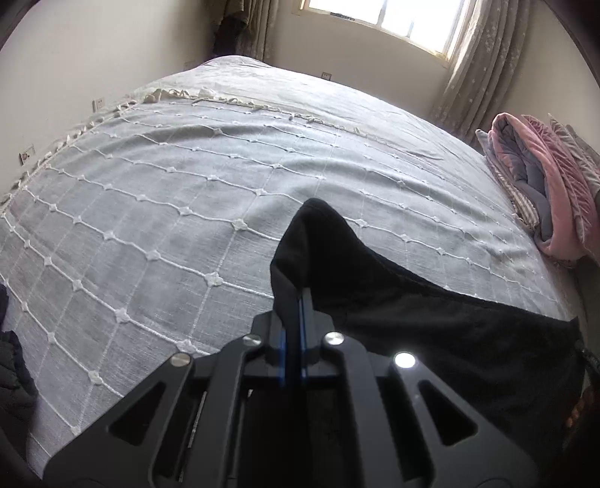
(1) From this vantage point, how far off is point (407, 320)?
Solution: 0.200 m
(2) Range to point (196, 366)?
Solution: 0.065 m
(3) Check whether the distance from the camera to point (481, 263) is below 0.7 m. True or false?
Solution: true
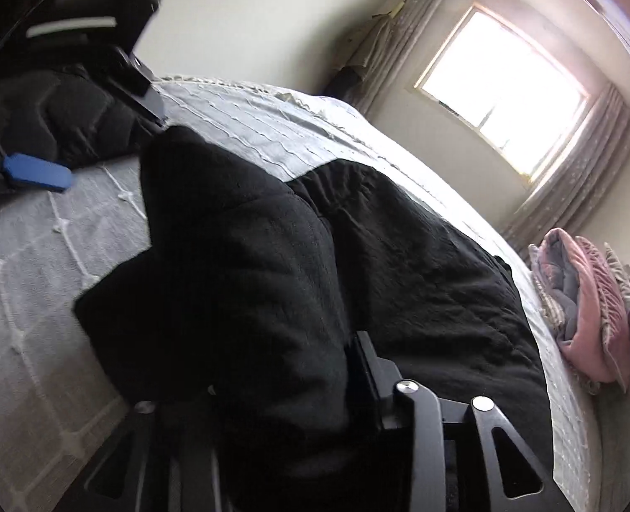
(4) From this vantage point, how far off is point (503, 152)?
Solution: 1.919 m
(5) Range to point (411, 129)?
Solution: 2.137 m
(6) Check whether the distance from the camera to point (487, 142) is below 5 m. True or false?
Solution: true
